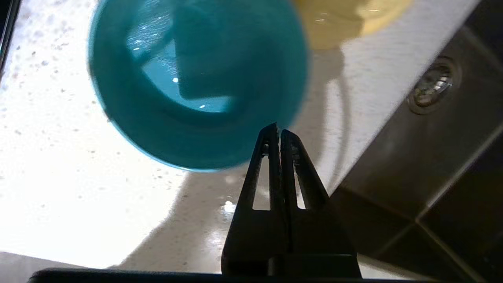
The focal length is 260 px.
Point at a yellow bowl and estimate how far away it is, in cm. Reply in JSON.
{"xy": [338, 20], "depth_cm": 15.4}
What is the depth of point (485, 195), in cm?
56.4
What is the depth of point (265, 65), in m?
0.167
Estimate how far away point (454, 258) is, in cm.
55.9
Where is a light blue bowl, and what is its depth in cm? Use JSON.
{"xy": [198, 61], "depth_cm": 17.7}
